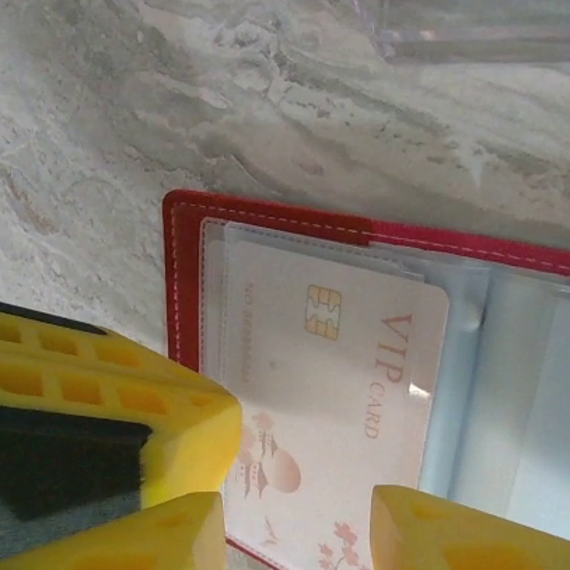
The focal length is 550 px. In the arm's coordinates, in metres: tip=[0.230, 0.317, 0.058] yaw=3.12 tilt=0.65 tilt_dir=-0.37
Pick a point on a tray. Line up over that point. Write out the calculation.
Tray: pixel (542, 13)
Where the gripper would land: (392, 431)
Gap right in the image ≈ 0.024 m
Gap up in the image ≈ 0.083 m
Image right, in the arm's axes = (cos(yaw), sin(yaw)) = (cos(3.12), sin(3.12)) = (-1.000, 0.022)
Image up, in the arm's axes = (-sin(yaw), cos(yaw)) = (-0.022, -1.000)
Move = gap right × image right + gap up × image up = 0.024 × (-1.000, 0.022) + 0.083 × (-0.022, -1.000) = (-0.026, -0.082) m
Target = tip + move = (0.230, 0.317) + (-0.026, -0.082) = (0.204, 0.235) m
Distance to move = √((-0.026)² + (-0.082)²) = 0.086 m
Lined up before moving (within 0.02 m)? 0.086 ≥ 0.02, so no
